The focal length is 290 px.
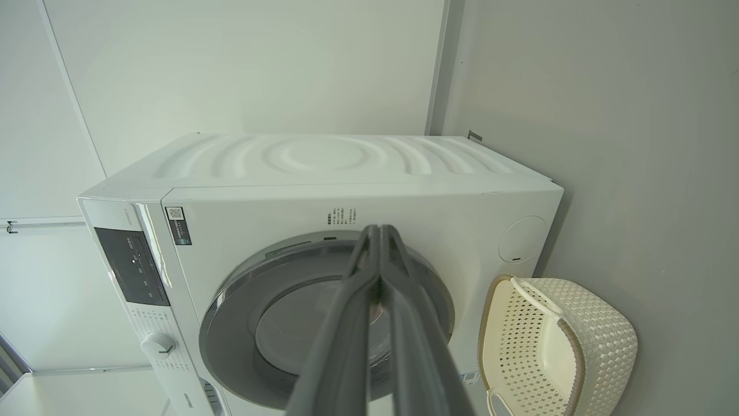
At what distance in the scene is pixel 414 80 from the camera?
882mm

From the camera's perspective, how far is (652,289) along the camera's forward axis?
1.308 feet

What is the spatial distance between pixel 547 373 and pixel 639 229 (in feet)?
1.13

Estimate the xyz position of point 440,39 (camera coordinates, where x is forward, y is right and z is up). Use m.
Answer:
(0.834, 0.209, 0.556)

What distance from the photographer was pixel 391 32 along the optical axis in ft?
2.65

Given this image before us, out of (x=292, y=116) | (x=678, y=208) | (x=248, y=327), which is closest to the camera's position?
(x=678, y=208)

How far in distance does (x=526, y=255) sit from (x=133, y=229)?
638 mm

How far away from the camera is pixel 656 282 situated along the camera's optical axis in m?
0.39

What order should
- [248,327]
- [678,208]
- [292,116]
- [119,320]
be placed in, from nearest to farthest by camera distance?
[678,208], [248,327], [292,116], [119,320]

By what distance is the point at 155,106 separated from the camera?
79.3 cm

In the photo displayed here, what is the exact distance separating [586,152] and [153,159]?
0.80 meters

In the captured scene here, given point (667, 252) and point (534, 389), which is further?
point (534, 389)

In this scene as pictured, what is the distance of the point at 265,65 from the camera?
0.80 meters

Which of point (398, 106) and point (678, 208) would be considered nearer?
point (678, 208)

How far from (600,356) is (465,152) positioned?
47.8 cm

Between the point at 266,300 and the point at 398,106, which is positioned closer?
the point at 266,300

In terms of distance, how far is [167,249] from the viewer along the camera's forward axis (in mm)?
418

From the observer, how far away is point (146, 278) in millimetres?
439

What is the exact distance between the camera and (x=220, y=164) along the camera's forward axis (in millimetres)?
531

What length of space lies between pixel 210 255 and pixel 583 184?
2.176 feet

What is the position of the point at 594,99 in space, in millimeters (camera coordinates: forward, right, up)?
(508, 412, 235)

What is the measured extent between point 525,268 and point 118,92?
1.10 m

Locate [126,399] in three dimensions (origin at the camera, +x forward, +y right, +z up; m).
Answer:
(1.165, -1.032, -0.730)
